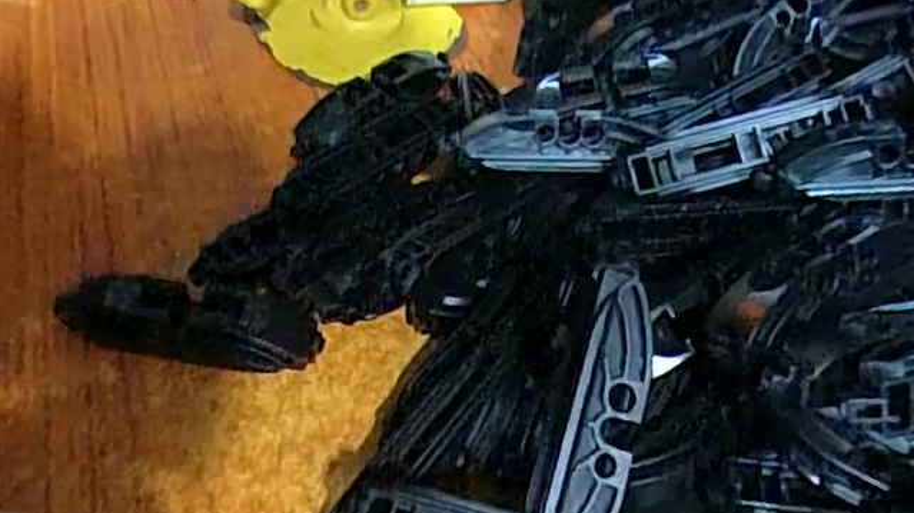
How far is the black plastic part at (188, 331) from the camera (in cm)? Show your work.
Opposite edges: (54, 302), (323, 346)
True span ≈ 8.5 cm
Span in pixels = √((323 - 54)² + (346 - 302)²) = 273 px
Focal length ≈ 860 px
Depth = focal length × true span / span in pixels = 860 × 8.5 / 273 = 26.8 cm
